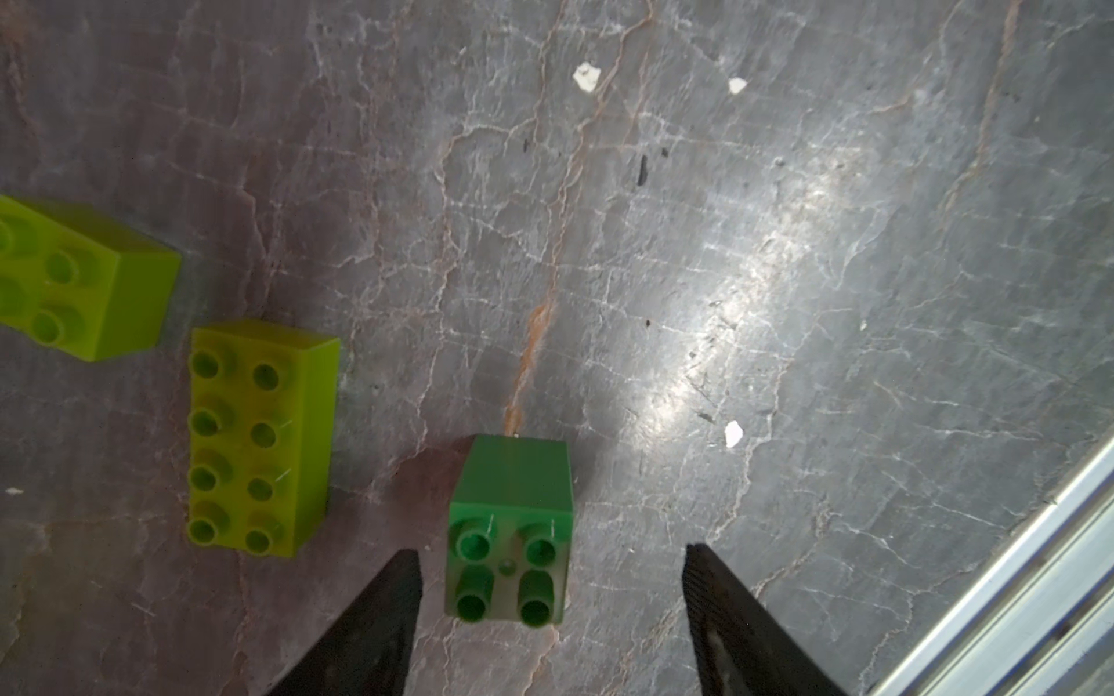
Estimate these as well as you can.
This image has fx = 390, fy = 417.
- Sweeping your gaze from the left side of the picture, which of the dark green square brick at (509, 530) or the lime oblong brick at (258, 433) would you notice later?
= the dark green square brick
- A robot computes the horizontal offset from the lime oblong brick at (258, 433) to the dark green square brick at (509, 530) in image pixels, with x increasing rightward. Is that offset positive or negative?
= positive
